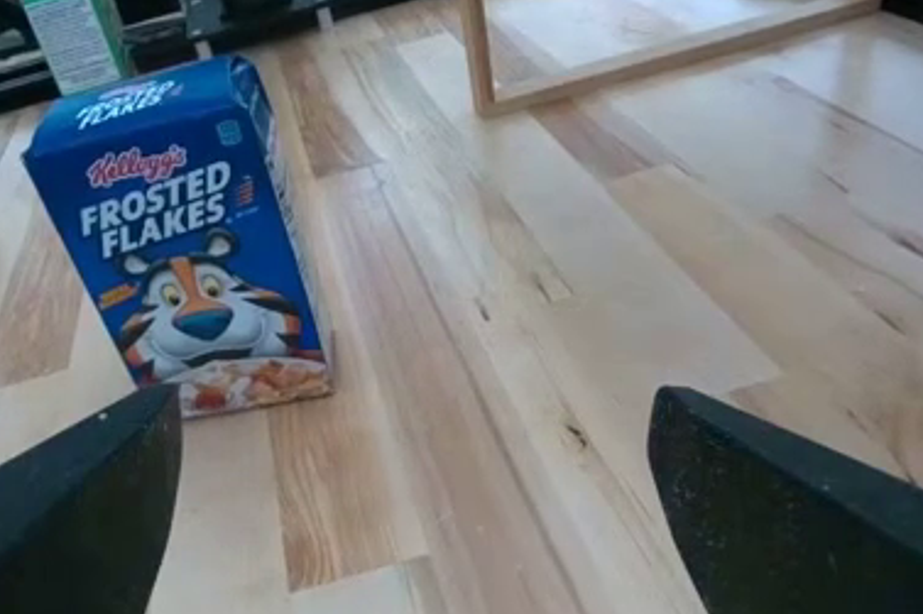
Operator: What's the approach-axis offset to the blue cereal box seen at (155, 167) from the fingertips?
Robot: Looks like 15.4 cm.
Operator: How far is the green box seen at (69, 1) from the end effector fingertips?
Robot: roughly 44.9 cm
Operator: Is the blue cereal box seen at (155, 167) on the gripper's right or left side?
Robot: The answer is left.
